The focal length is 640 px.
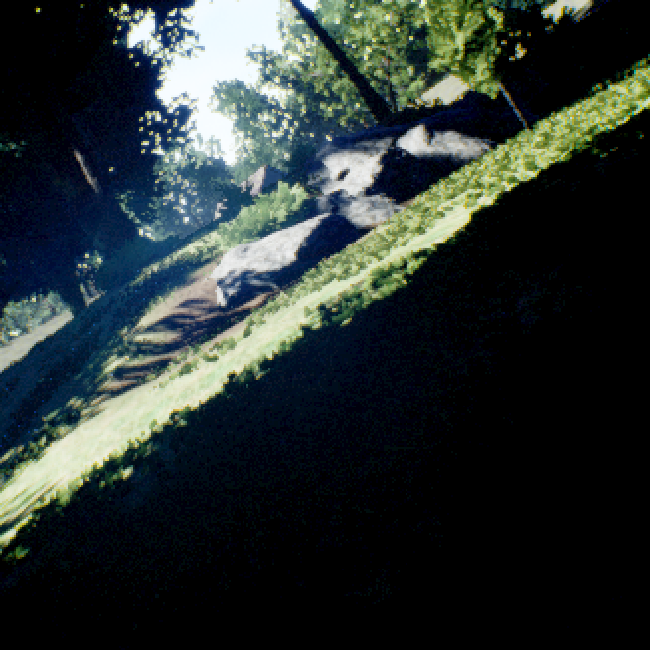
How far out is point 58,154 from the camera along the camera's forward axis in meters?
30.1

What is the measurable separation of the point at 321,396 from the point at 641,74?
12361 mm

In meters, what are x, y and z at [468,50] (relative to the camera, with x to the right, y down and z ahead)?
(3.71, -7.09, 16.41)

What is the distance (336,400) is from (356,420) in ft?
1.43

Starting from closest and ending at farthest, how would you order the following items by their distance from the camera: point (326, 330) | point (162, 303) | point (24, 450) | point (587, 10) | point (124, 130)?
point (326, 330)
point (24, 450)
point (162, 303)
point (587, 10)
point (124, 130)

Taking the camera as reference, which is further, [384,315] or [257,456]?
[384,315]

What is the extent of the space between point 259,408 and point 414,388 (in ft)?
4.77

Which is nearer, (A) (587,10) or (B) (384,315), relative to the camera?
(B) (384,315)

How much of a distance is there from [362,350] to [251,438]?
3.30ft

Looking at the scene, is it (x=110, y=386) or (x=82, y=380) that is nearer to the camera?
(x=110, y=386)

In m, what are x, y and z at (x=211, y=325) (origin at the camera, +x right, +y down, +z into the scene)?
(-2.36, 0.00, 13.26)

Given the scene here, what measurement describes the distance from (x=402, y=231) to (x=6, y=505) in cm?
654

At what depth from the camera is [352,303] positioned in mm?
5942

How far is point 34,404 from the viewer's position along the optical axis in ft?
48.3

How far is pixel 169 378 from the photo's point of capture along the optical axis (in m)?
8.65

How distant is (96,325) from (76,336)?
969 millimetres

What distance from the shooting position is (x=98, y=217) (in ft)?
100

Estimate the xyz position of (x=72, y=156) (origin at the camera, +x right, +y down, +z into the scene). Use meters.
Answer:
(-13.06, -8.65, 30.67)

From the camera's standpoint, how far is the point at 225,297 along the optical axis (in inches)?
556

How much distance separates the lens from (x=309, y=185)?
1992 cm

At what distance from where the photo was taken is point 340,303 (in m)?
6.34

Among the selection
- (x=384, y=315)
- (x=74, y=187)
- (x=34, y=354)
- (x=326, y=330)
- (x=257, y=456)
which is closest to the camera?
(x=257, y=456)

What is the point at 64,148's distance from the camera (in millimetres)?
30354
